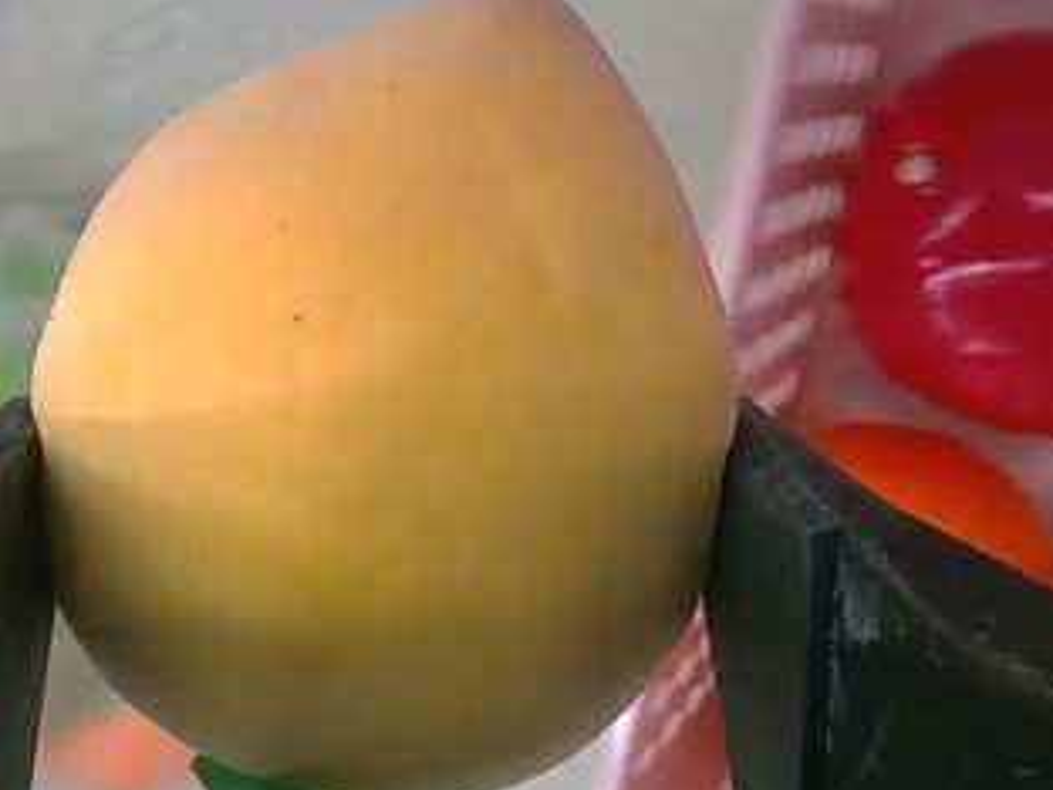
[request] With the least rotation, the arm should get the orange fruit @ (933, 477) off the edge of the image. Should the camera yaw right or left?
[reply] Left
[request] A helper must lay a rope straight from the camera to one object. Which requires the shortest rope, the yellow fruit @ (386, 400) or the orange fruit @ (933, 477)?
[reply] The yellow fruit
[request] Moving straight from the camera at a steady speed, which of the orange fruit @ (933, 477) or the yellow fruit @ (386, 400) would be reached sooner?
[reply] The yellow fruit
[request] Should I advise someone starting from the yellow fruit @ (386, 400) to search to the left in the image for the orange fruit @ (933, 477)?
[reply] No
